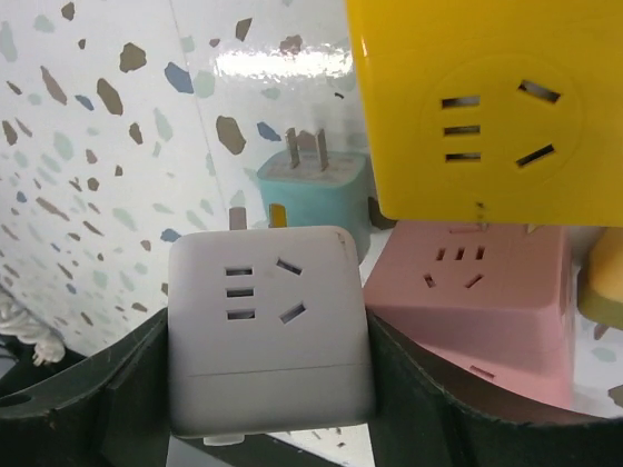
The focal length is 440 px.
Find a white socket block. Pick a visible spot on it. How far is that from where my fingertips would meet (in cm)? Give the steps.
Where the fingertips would meet: at (271, 320), depth ≈ 14.9 cm
White socket block: at (270, 356), depth ≈ 11.6 cm
Forward = object depth − fingertip depth = 11.6 − 14.9 = -3.3 cm
Right of the fingertips ≈ 0.0 cm
Down from the fingertips ≈ 0.6 cm
Straight-line distance = √(forward² + right² + down²) = √((-3.3)² + 0.0² + 0.6²) = 3.4 cm
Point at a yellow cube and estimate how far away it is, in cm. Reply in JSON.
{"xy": [493, 93], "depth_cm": 8.2}
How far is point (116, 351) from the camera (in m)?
0.105
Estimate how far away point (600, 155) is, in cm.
8.1
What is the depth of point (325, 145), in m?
0.178
